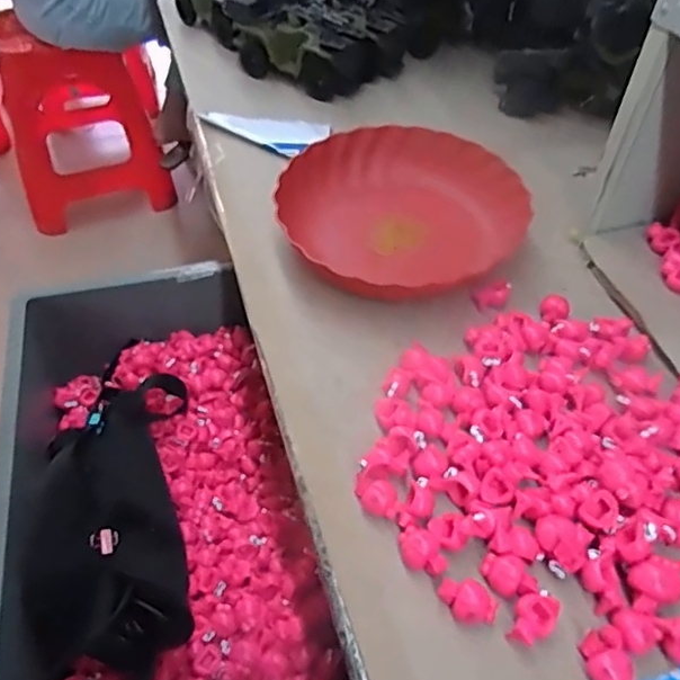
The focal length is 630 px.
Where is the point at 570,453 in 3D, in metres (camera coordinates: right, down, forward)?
(0.168, 0.083, 0.463)

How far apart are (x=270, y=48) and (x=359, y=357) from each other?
51.5 centimetres

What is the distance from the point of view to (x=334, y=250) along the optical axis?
0.64 meters

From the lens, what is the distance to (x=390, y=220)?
682mm

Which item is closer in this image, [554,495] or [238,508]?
[554,495]

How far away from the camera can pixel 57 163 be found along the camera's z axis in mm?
2044

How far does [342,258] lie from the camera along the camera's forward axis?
0.65 m

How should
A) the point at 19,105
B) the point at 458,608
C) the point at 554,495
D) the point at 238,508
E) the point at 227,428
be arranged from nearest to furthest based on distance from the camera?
the point at 458,608 < the point at 554,495 < the point at 238,508 < the point at 227,428 < the point at 19,105

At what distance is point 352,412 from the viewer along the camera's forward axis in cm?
52.2

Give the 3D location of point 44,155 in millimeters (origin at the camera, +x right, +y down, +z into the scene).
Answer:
(-905, -562, 1925)

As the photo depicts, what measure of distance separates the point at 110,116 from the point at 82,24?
0.67 metres

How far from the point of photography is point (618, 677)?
1.213ft

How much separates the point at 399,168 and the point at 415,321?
0.20 meters

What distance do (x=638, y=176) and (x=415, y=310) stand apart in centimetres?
24.2

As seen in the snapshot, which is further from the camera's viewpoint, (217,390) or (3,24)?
(3,24)

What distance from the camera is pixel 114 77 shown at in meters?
1.74

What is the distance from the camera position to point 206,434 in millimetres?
718

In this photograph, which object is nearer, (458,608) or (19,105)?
(458,608)

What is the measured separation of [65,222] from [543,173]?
1489 mm

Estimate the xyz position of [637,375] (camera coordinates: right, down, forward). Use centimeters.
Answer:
(24.3, 3.0, 52.2)

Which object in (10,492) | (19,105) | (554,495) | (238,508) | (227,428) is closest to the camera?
(554,495)

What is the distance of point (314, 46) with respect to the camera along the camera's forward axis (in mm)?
820

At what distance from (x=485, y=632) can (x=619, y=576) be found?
96mm
